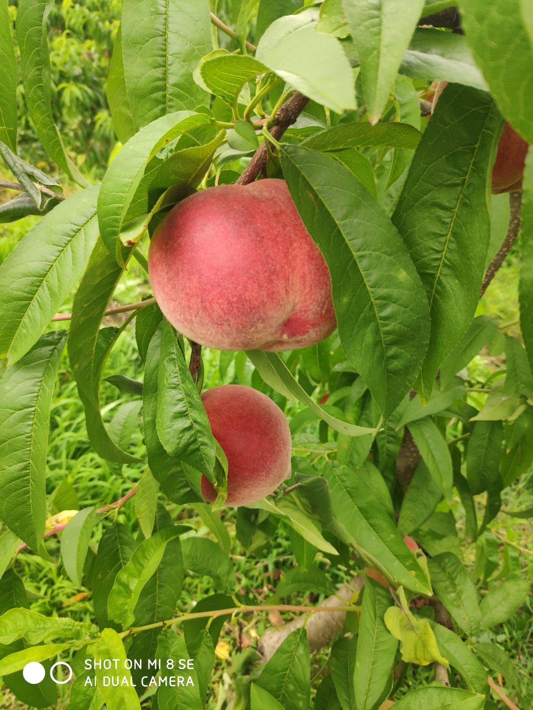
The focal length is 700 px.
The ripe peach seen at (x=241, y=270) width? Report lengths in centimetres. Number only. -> 7.5
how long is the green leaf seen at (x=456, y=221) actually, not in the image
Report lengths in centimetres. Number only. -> 11.3
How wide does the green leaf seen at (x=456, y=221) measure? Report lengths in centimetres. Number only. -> 3.4
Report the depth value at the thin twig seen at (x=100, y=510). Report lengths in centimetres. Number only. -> 46.3
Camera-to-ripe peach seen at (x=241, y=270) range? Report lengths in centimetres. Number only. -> 25.6
